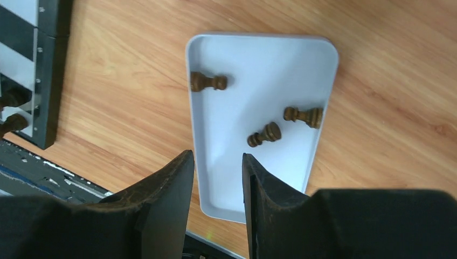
The off-center distance of the white tray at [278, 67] from the gripper centerline is 0.042m to the right.
The approach-axis offset between the TCP and the white tray is 0.055m.
